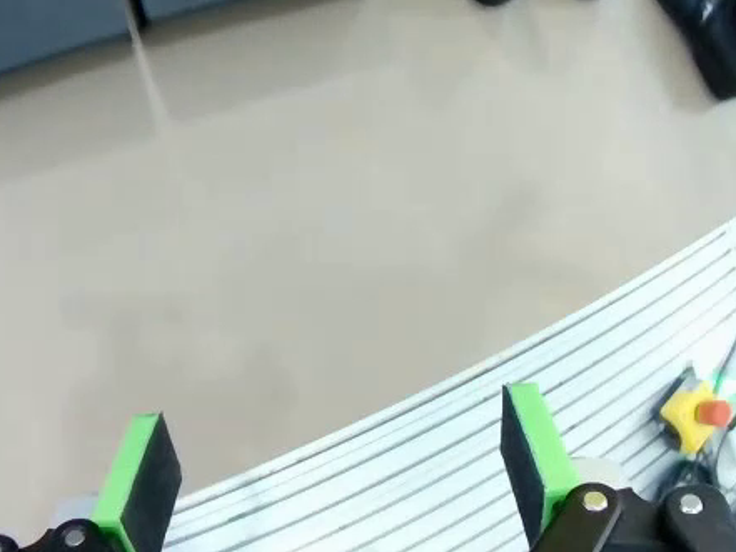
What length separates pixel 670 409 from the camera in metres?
0.74

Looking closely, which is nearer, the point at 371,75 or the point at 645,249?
the point at 371,75

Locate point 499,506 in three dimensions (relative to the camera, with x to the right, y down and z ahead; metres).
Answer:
(0.162, 0.280, 0.691)

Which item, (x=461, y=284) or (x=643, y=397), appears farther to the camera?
(x=643, y=397)

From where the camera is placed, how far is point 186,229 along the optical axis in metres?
0.46

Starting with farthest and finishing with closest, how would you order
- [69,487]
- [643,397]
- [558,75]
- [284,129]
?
[643,397] → [558,75] → [284,129] → [69,487]

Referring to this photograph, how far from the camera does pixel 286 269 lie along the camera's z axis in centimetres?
48.5

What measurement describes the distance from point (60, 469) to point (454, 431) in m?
0.43

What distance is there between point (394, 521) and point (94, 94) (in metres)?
0.54

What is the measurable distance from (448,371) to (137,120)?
337 mm

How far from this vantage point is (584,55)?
60.3 centimetres

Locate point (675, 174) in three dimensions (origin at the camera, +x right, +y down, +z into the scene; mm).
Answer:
(358, -113, 637)

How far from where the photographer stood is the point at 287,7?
49.7cm

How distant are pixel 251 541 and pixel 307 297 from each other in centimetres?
29.5

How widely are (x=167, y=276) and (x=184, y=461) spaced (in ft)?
0.48

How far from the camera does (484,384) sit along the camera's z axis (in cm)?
69.4

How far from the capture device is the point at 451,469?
0.67m

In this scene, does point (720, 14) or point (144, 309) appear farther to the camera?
point (720, 14)

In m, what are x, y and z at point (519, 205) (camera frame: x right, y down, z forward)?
(0.144, -0.065, 0.561)

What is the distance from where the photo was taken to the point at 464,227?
1.770ft

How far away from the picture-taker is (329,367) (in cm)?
49.2

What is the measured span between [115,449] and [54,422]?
5.3 cm

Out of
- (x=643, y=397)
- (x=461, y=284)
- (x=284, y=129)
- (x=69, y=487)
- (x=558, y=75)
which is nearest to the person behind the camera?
(x=69, y=487)
